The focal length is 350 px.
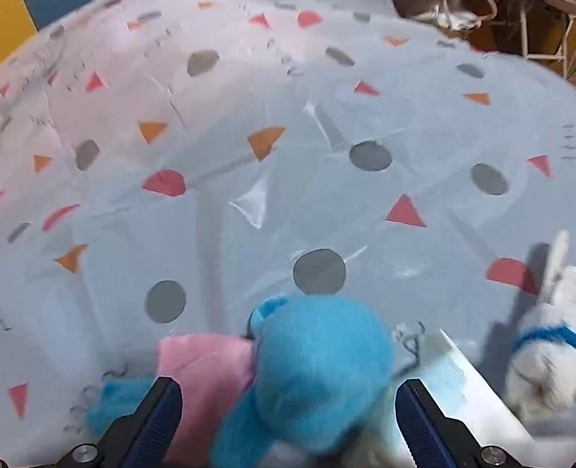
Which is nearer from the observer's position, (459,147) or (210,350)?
(210,350)

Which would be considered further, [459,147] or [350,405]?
[459,147]

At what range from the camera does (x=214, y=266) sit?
21.2cm

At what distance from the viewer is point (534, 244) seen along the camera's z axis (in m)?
0.203

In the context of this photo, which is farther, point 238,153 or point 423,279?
point 238,153

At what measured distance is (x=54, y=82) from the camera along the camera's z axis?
354 millimetres

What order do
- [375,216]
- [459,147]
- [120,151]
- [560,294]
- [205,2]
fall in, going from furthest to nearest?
[205,2], [120,151], [459,147], [375,216], [560,294]

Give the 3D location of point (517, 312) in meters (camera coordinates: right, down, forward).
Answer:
(0.140, 0.042, 0.178)

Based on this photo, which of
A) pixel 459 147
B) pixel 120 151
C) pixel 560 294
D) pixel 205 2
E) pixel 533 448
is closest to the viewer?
pixel 533 448

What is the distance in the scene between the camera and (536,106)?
0.287 meters

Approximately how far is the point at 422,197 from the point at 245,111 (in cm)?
14.2

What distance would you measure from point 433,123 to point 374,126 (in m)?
0.054

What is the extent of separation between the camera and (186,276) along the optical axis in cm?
21.1

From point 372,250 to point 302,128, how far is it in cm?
10.5

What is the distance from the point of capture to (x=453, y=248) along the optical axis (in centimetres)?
20.7

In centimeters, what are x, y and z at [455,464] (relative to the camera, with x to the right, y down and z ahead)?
(4.1, 5.3, 6.4)

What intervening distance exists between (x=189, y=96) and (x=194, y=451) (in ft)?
0.846

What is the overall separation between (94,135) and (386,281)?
0.296 meters

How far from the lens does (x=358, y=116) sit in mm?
275

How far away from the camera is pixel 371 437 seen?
4.98 inches

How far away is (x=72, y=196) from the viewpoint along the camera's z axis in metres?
0.273

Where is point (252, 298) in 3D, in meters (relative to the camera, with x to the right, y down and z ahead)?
(-0.020, 0.037, 0.200)

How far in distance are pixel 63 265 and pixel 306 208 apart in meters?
0.184
